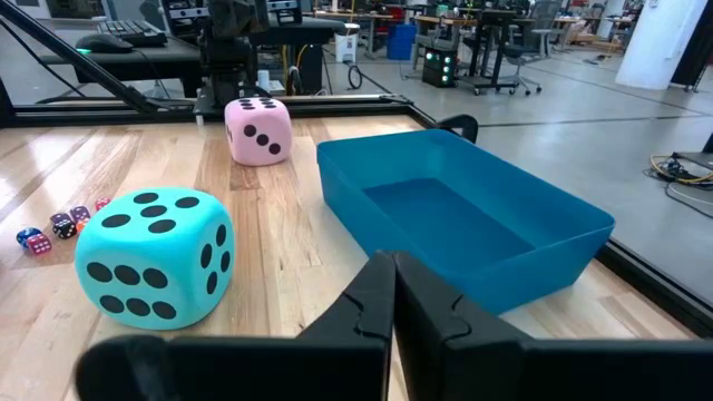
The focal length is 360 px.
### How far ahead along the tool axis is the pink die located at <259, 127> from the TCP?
39.5 cm.

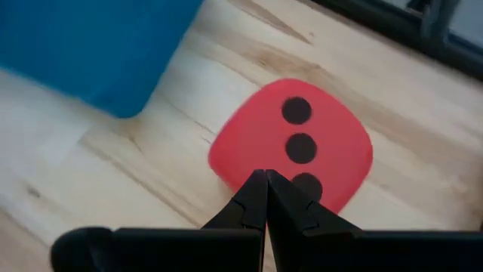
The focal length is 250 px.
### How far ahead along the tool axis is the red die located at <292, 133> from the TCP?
3.0 cm.

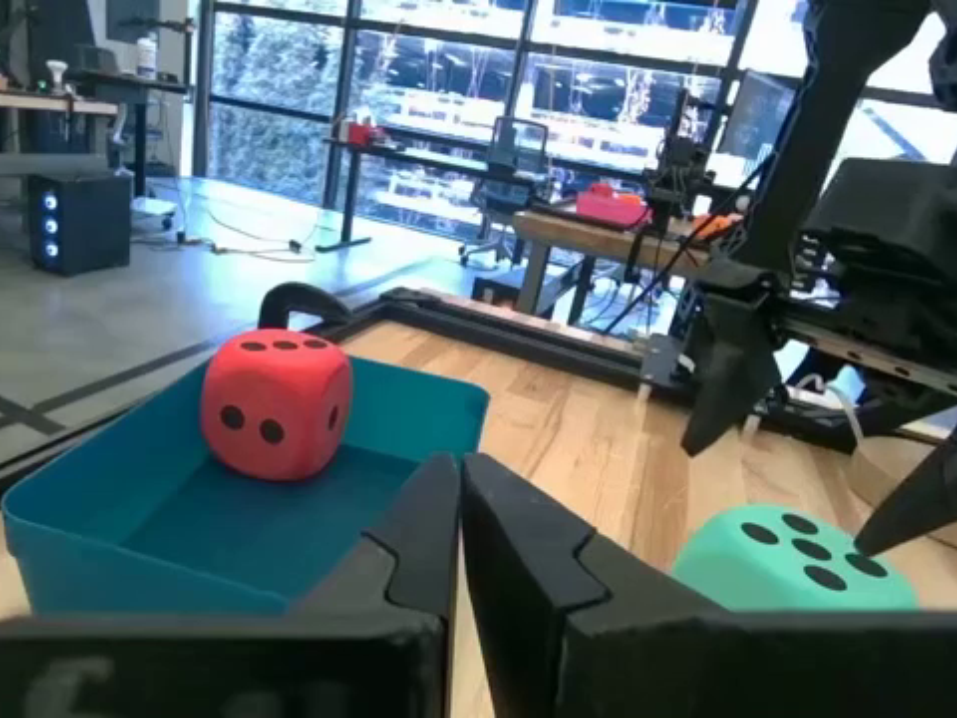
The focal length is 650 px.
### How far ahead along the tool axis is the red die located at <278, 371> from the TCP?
27.5 cm.

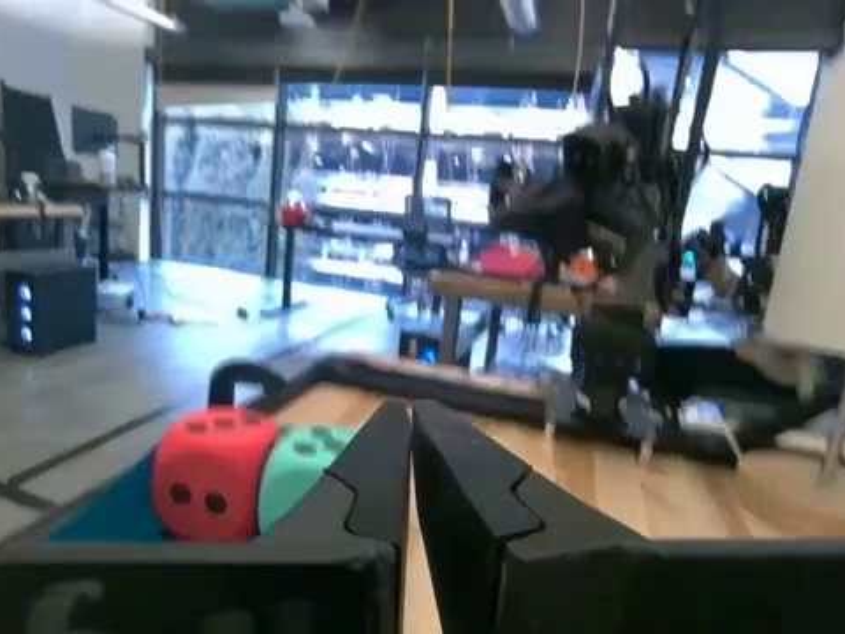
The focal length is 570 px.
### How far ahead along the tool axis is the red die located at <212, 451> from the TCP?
24.4 cm.

